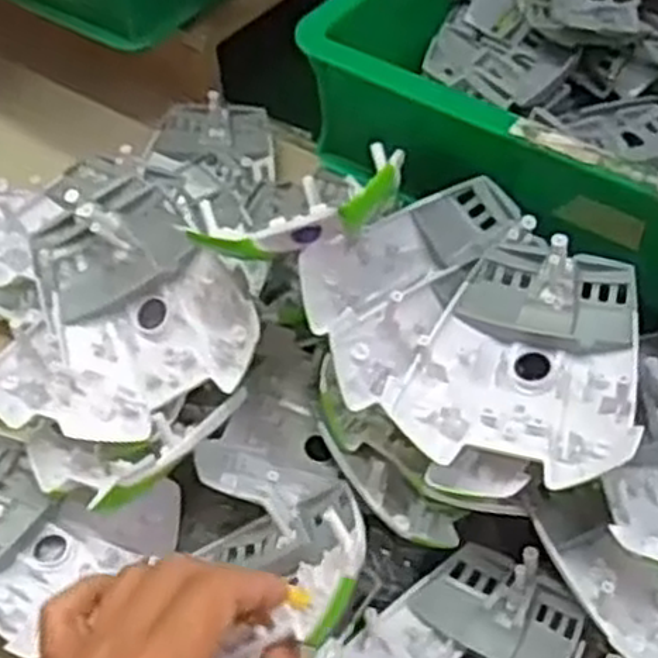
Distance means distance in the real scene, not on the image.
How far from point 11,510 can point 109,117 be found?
369 mm

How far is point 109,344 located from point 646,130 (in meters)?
0.297

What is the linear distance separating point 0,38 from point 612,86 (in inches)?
19.17

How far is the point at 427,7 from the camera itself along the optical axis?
55.4 centimetres

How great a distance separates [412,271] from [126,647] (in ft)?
0.714

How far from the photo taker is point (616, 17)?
519 millimetres

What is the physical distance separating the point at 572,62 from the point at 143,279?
25.3 centimetres

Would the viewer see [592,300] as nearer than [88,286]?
Yes

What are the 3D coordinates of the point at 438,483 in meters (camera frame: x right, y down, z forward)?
(0.046, 0.065, 0.394)

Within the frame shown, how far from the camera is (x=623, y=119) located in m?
0.517

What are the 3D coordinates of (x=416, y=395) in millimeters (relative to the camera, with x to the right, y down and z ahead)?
(37, 28, 401)

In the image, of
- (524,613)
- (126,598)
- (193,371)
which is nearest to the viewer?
(126,598)

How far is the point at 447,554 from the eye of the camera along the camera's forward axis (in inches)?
17.05

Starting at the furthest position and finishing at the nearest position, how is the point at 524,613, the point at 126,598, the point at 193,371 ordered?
the point at 193,371
the point at 524,613
the point at 126,598

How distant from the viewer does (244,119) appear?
69.0cm

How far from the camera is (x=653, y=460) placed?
0.407m

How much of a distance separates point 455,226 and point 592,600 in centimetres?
18.6

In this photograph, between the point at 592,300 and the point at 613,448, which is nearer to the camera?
the point at 613,448

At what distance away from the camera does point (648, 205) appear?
0.412 meters

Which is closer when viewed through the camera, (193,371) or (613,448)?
(613,448)

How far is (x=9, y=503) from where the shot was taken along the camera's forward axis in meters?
0.494

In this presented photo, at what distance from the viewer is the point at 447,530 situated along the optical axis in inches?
17.01

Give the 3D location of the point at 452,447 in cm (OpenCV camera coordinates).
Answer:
(5.1, 4.9, 39.0)
